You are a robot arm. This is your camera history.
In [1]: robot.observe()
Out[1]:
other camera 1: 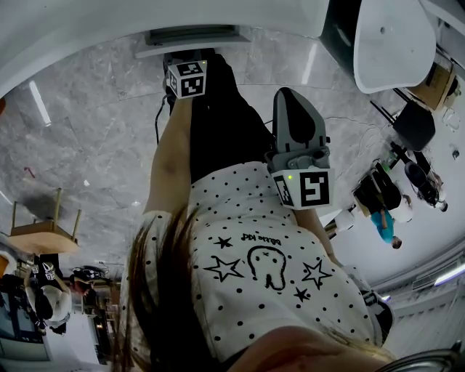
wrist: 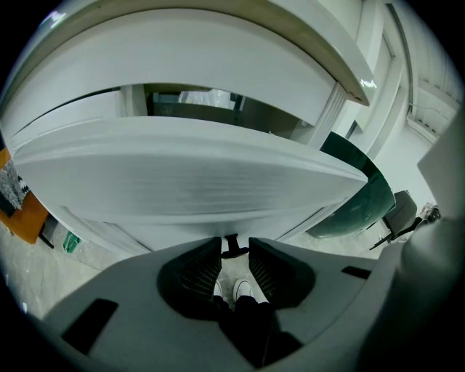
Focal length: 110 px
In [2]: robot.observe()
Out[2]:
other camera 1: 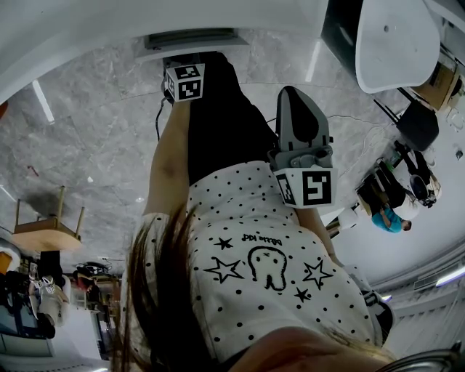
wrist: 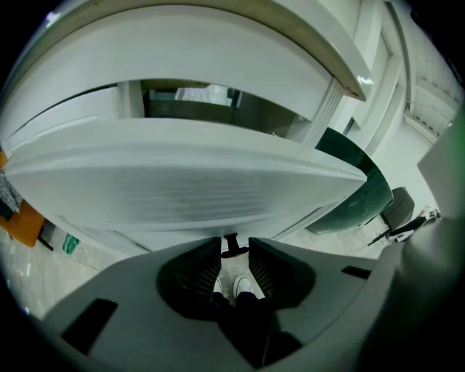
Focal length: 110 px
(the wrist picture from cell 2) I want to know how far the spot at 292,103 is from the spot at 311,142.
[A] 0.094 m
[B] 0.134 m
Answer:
A
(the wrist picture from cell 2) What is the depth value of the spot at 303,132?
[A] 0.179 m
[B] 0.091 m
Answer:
A
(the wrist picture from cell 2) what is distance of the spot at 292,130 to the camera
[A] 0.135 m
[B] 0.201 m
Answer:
B
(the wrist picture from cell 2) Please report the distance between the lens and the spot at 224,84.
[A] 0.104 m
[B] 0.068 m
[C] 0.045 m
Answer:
A
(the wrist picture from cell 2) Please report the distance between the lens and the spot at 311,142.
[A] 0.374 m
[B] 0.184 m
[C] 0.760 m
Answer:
B
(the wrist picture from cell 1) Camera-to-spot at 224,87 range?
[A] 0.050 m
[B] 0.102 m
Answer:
B
